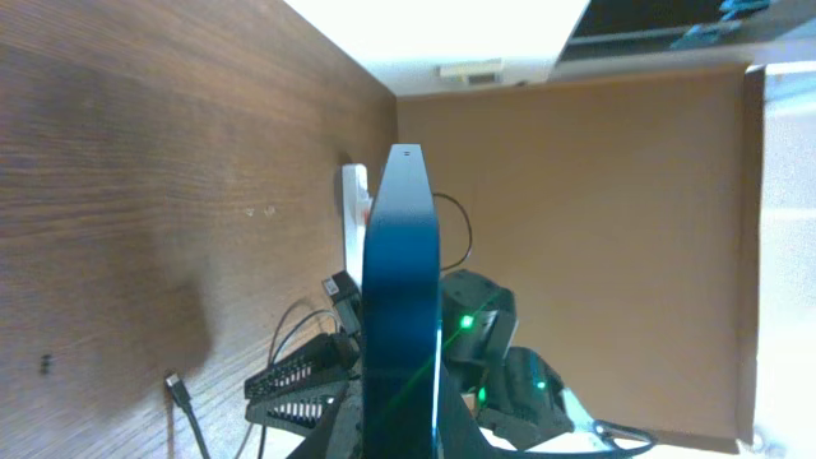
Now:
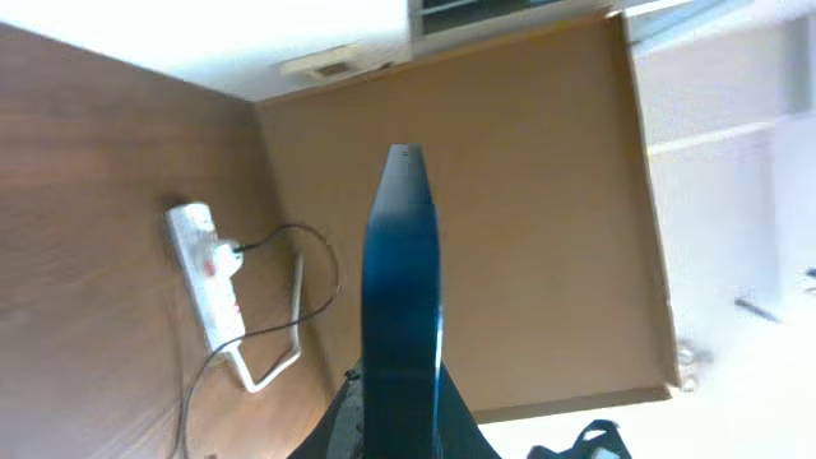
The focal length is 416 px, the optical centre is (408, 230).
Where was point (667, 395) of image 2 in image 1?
[736, 450]
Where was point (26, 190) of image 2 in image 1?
[284, 125]
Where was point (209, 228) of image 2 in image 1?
[365, 187]
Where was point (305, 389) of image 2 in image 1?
hidden
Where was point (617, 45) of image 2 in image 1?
[751, 100]
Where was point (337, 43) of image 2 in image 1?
[495, 57]
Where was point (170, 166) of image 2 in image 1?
[347, 132]
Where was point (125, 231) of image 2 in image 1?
[320, 173]
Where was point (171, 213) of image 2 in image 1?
[344, 168]
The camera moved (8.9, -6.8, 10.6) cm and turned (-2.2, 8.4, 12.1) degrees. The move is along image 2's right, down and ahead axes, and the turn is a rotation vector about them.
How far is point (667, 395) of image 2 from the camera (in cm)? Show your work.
Match in image 1: (736, 450)
Lens distortion: small
Without the rotation = (736, 450) rotated by (2.2, -8.4, -12.1) degrees = (674, 351)
Disparity in y = 351 - 395 = -44 px
Pixels from centre = 351 - 230 = 121 px
Depth = (focal length · move down - pixels from centre · move ahead) / disparity = (416 · (-6.8) - 121 · 10.6) / (-44) = (-2828.8 - 1282.6) / (-44) = -4111.4 / (-44) = 93.4 cm
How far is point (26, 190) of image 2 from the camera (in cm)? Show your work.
Match in image 1: (284, 125)
Lens distortion: small
Without the rotation = (284, 125) rotated by (2.2, -8.4, -12.1) degrees = (190, 138)
Disparity in x = 190 - 26 = 164 px
Pixels from centre = 190 - 408 = -218 px
Depth = (focal length · move right - pixels from centre · move ahead) / disparity = (416 · 8.9 - (-218) · 10.6) / 164 = (3702.4 - (-2310.8)) / 164 = 6013.2 / 164 = 36.7 cm
